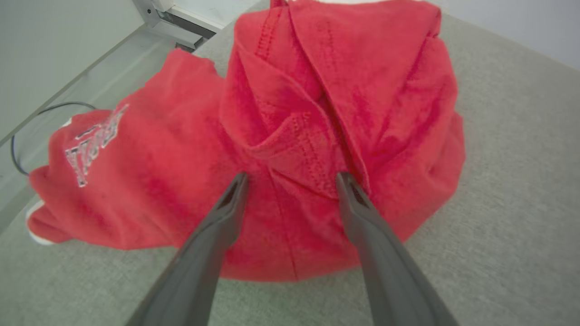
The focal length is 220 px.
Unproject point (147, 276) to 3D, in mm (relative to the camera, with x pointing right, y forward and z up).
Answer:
(-75, 112, -56)

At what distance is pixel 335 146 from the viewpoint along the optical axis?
0.100 metres

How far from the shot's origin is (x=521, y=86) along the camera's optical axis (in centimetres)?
17.5

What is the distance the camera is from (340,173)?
0.321 ft

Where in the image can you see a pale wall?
(520,23)

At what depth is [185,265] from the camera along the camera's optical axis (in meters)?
0.063

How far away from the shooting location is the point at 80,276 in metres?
0.113

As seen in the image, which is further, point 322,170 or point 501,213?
point 501,213

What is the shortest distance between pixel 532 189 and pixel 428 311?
142mm

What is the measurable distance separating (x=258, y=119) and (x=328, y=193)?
4.7 centimetres

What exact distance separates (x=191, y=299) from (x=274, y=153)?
0.198ft

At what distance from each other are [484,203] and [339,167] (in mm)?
97

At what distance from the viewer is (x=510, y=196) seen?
0.415 feet

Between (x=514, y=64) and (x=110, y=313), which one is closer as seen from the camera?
(x=110, y=313)

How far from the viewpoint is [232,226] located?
0.084 meters

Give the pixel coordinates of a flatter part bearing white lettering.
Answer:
[90,145]

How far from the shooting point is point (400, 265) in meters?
0.062

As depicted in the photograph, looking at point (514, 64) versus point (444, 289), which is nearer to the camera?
point (444, 289)

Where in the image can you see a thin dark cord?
[13, 157]

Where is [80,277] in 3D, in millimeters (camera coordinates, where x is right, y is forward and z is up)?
(-115, 113, -58)
